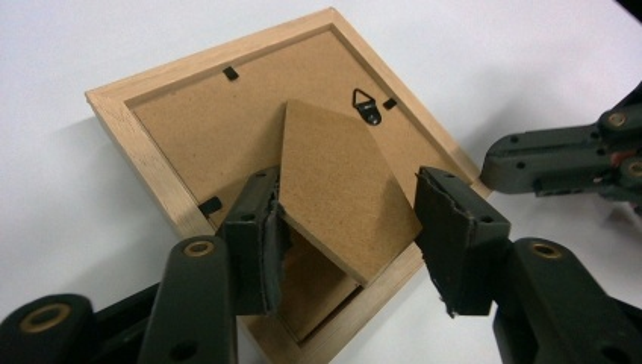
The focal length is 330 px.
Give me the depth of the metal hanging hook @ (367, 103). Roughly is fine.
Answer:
153 mm
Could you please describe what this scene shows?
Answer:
A wooden frame with a brown board back lies on a white surface. Two black gripper fingers are on either side of a brown stand flap at the back of the frame. Another dark robotic finger or gripper reaches in from the right, close to the frame's corner.
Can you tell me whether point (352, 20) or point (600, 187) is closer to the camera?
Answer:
Point (600, 187)
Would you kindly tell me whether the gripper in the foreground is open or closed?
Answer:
The gripper is partly open, with its fingers apart on either side of the brown flap.
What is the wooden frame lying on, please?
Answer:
On a white surface.
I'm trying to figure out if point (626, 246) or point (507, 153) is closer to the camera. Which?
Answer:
Point (507, 153)
